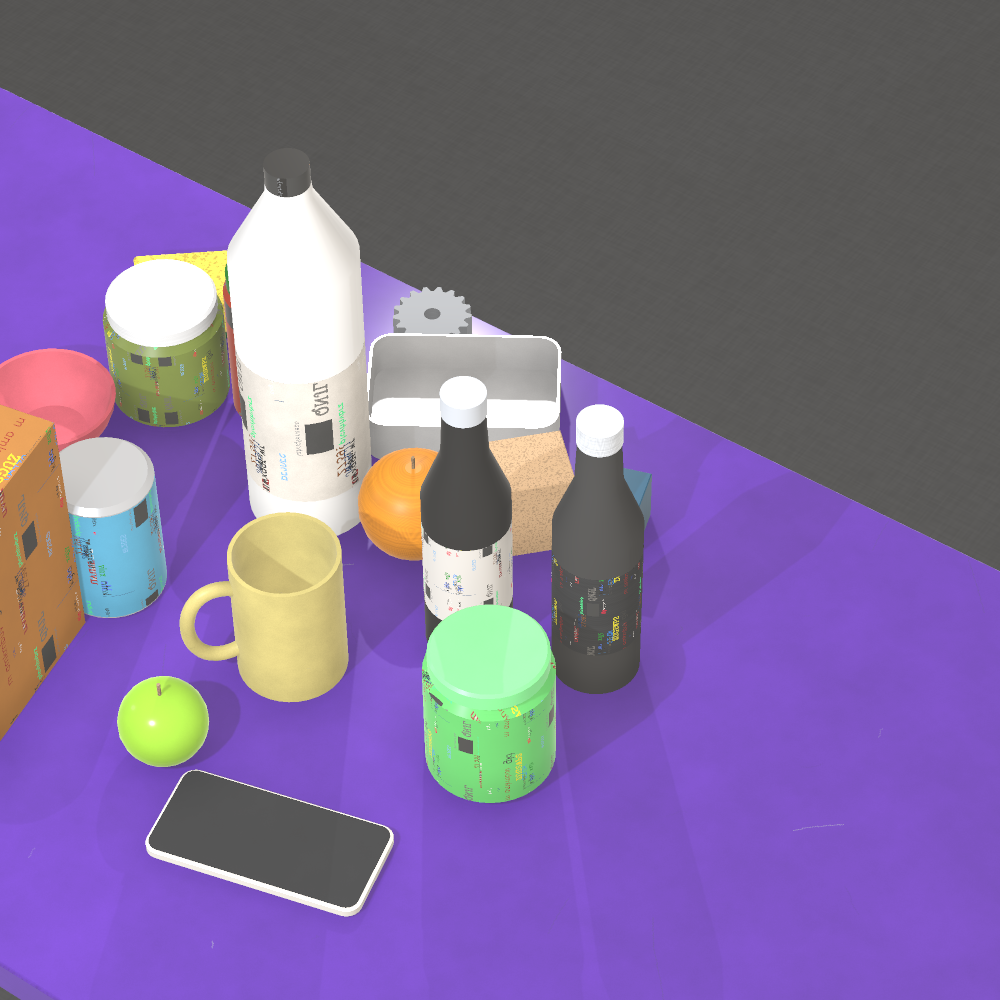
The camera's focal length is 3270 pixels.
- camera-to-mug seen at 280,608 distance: 2.13 m.
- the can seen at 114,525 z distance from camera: 2.18 m.
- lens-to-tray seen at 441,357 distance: 2.40 m.
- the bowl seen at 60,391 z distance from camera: 2.39 m.
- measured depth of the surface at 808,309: 3.35 m.
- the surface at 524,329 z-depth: 3.33 m.
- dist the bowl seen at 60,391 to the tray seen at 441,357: 0.28 m.
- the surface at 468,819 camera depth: 2.13 m.
